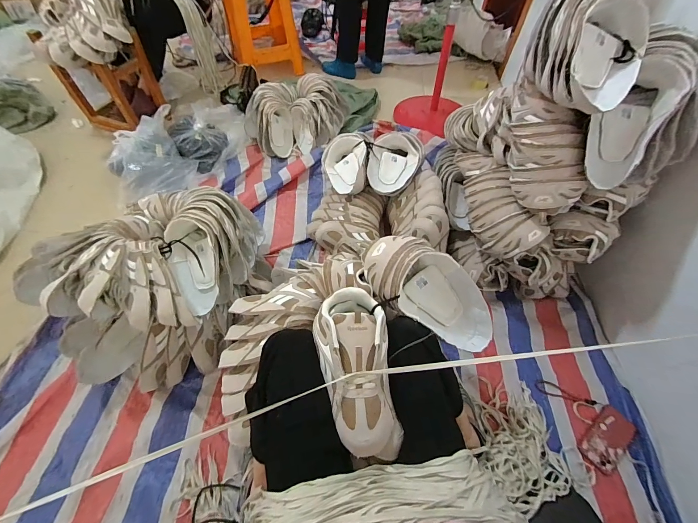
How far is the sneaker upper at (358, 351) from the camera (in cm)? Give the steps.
Endpoints: (344, 287), (370, 458)
Actual span: about 28.9 cm
Span in the image = sqrt((370 - 344)^2 + (458 - 287)^2) = 173 px
Focal length: about 300 px
Distance = focal length * actual span / span in the image = 300 * 28.9 / 173 = 50.1 cm
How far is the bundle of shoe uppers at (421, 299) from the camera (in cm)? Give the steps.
Endpoints: (365, 254), (493, 334)
Actual span: about 31.0 cm
Span in the image = sqrt((493 - 365)^2 + (334 - 254)^2) = 151 px
Distance = focal length * actual span / span in the image = 300 * 31.0 / 151 = 61.6 cm
